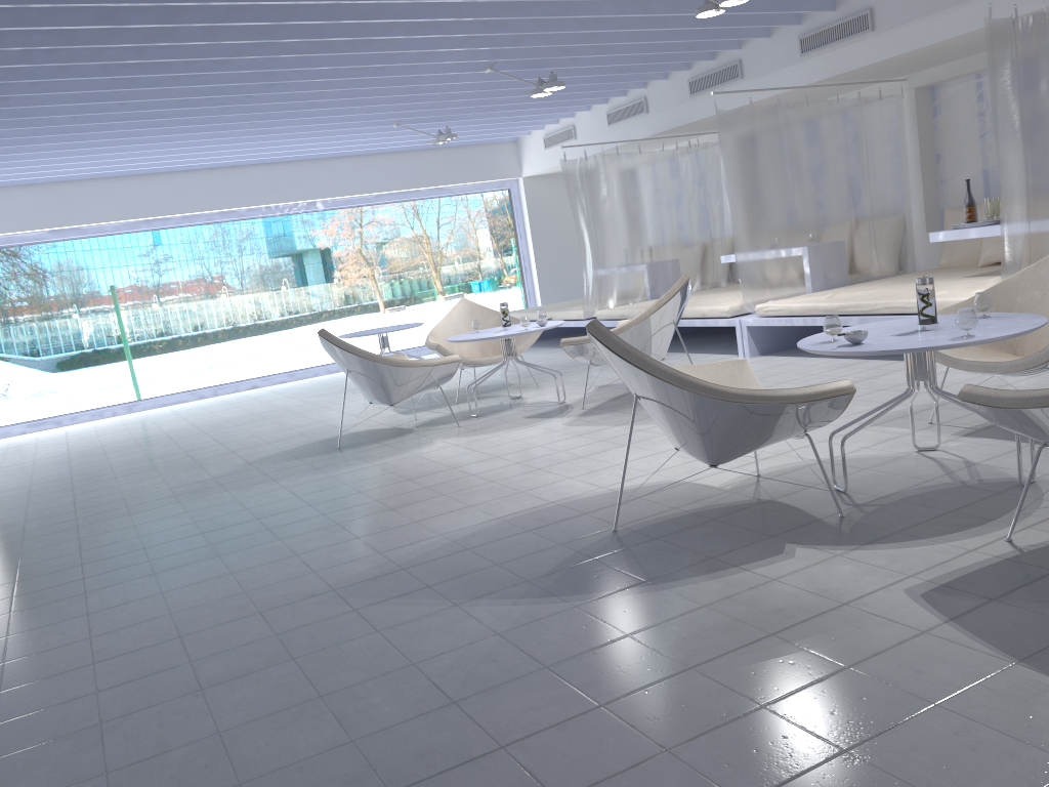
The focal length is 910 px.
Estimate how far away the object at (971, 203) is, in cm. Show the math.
Endpoints: (968, 178), (971, 222)
Physical size ≈ 30.2 cm
Size in pixels = sqrt((971 - 968)^2 + (222 - 178)^2) = 44 px
Distance from the camera = focal length * physical size / size in pixels = 910 * 30.2 / 44 = 624.6 cm
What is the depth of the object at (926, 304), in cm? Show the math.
Endpoints: (924, 275), (928, 325)
Physical size ≈ 17.9 cm
Size in pixels = sqrt((928 - 924)^2 + (325 - 275)^2) = 50 px
Distance from the camera = focal length * physical size / size in pixels = 910 * 17.9 / 50 = 325.8 cm
